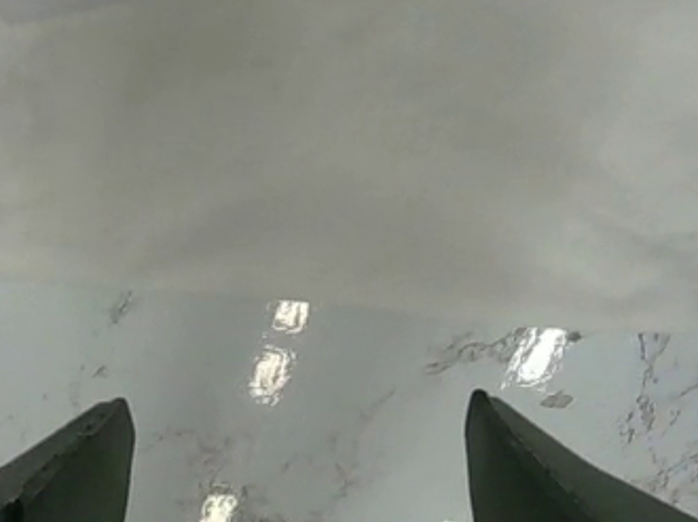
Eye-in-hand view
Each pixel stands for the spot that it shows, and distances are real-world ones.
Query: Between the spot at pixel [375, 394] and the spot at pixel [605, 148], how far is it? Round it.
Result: Approx. 10 cm
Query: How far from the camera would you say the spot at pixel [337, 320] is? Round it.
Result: Approx. 24 cm
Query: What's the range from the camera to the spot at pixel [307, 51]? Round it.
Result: Approx. 21 cm
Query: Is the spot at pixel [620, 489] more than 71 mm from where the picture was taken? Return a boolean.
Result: True
